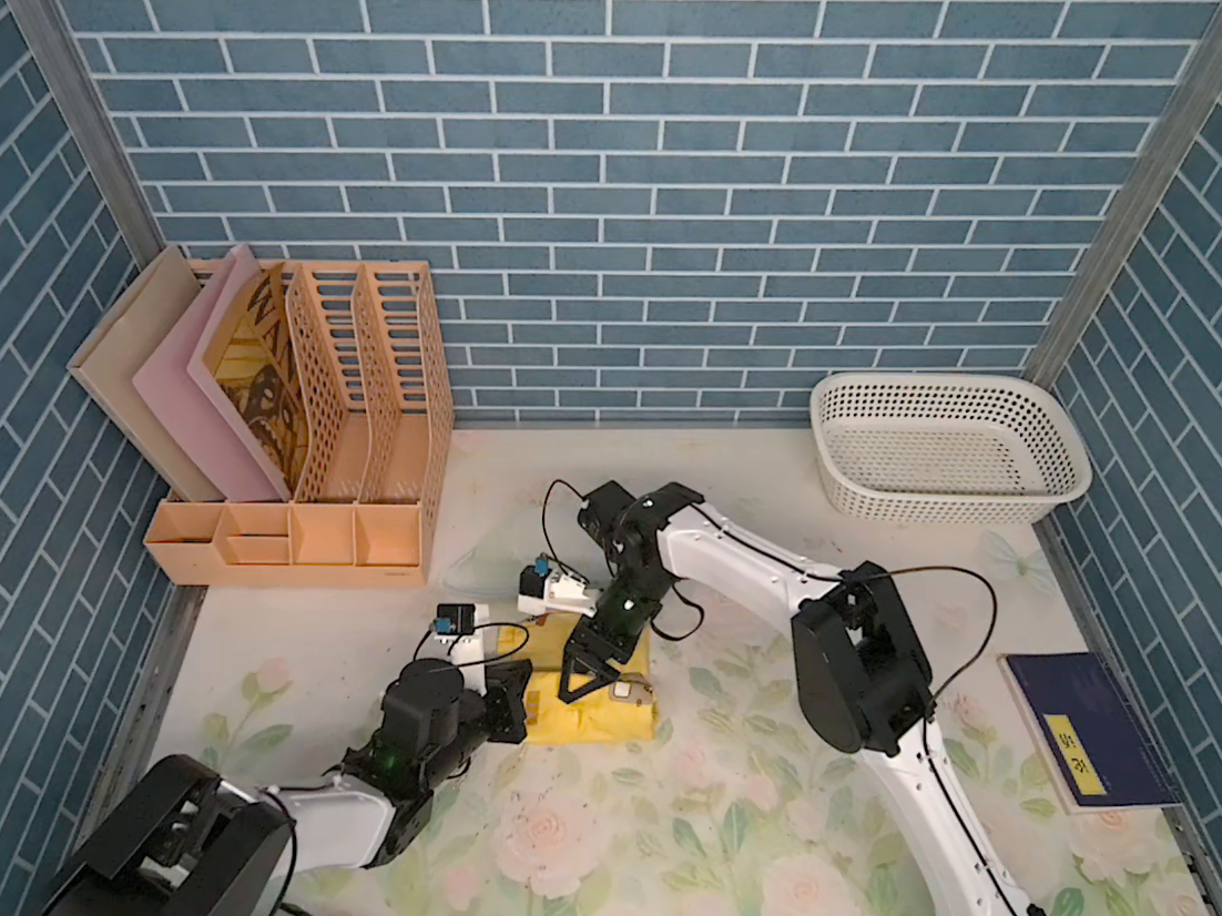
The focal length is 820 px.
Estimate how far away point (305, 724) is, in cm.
93.2
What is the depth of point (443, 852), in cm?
84.4
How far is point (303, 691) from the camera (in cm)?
95.8
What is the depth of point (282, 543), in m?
1.020
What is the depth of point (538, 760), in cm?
90.3
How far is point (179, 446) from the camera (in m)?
0.946
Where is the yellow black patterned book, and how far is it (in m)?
(255, 357), 1.006 m
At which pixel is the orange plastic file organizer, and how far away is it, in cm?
(370, 501), 108.8 cm
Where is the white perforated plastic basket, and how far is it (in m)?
(894, 451), 1.200 m
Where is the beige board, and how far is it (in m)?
(108, 365), 0.883 m
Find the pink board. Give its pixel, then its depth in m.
(183, 384), 0.872 m
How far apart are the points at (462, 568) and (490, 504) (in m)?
0.107
